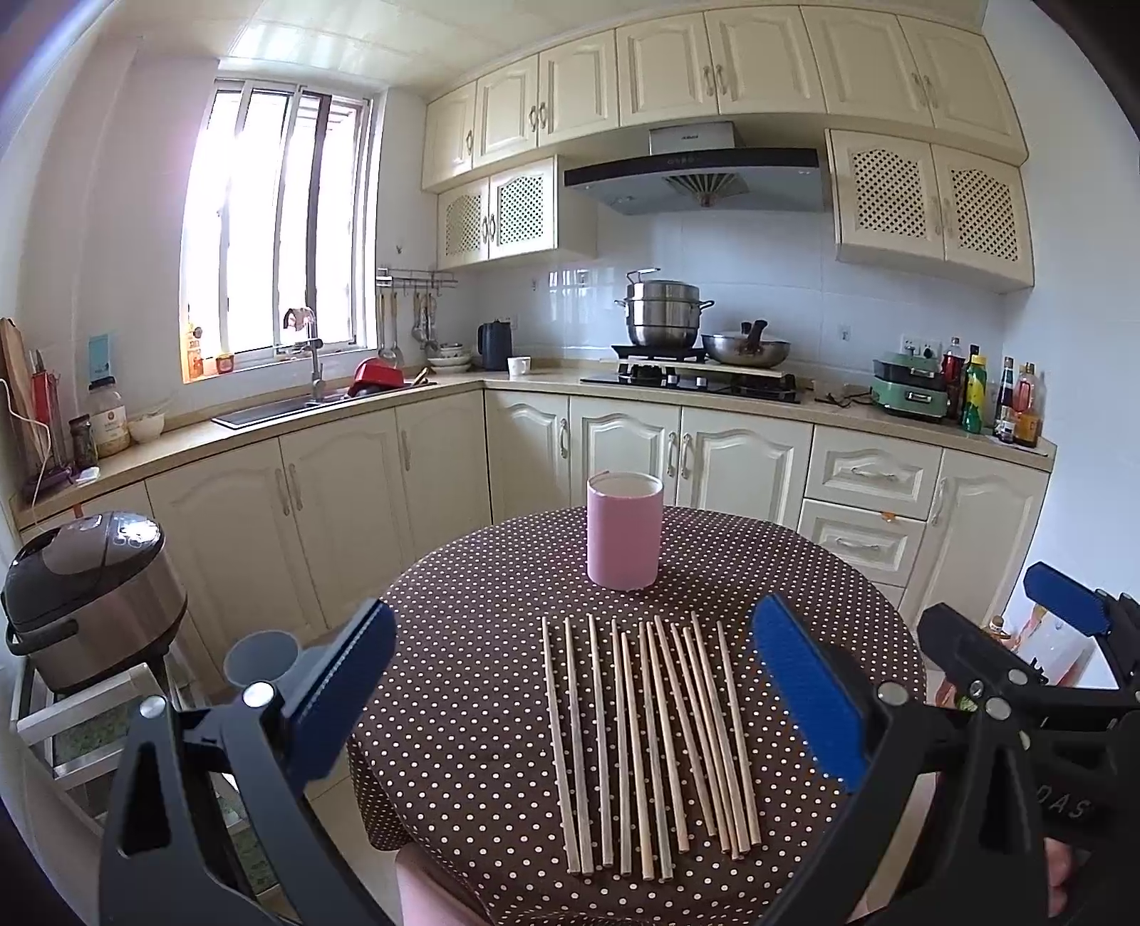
1. How much jaw opening does the cup at (623, 503) require? Use centimetres. Leave out the unit.
8.0
2. how long is the cup at (623, 503) actually, not in the image
Use centimetres. Leave out the unit.
13.5
3. Of the wooden chopstick at (571, 673) and the stove at (650, 367), which lies nearer to the camera?
wooden chopstick
4. How far does the cup at (623, 503) lie from the point of view of this shot? Use centimetres. Leave out the unit.
44.4
